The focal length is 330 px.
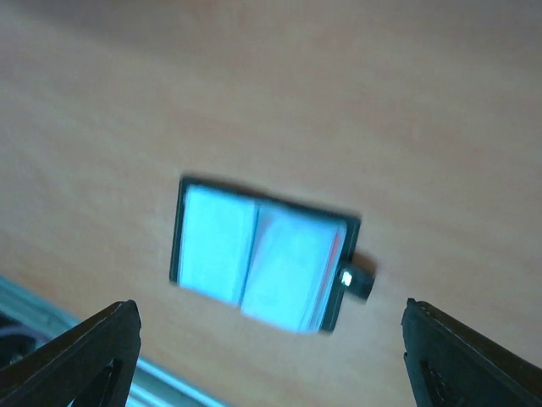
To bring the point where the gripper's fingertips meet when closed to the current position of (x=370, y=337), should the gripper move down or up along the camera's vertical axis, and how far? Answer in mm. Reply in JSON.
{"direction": "down", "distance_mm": 79}

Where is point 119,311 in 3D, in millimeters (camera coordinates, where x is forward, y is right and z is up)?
(84, -38, -28)

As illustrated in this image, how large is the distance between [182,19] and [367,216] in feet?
0.70

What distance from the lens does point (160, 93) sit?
0.28 m

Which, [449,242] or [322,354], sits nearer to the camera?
[449,242]

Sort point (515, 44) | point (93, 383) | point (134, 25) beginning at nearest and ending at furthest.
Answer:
1. point (93, 383)
2. point (515, 44)
3. point (134, 25)

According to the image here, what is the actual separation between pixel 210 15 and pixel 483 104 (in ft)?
0.69

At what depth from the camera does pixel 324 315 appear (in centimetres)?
27.3

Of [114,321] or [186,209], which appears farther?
[186,209]

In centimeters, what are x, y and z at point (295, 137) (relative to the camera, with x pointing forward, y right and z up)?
(25.9, 2.1, 4.9)

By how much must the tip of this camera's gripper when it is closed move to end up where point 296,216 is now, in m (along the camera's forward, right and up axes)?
(0.167, 0.021, 0.022)

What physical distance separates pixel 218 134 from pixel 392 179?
14.2 centimetres

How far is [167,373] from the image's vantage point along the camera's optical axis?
0.34 meters

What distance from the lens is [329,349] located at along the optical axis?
0.939 feet

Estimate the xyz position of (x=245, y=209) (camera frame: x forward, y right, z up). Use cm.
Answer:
(27.1, -1.9, -0.6)

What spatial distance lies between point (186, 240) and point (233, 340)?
106mm

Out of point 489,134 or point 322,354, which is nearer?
point 489,134

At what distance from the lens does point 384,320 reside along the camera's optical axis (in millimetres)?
268

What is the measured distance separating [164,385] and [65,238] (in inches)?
7.31

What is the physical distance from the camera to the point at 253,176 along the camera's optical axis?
0.28 metres

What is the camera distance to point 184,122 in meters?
0.28

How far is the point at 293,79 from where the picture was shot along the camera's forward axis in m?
0.25

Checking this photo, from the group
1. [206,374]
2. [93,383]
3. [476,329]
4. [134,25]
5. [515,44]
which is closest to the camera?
[93,383]

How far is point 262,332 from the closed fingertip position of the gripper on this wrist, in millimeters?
223

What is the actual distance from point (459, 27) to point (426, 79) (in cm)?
3.6

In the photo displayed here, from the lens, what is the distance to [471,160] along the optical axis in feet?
0.75

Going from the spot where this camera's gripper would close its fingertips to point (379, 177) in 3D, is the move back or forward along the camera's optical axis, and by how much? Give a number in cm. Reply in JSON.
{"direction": "forward", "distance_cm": 15.2}
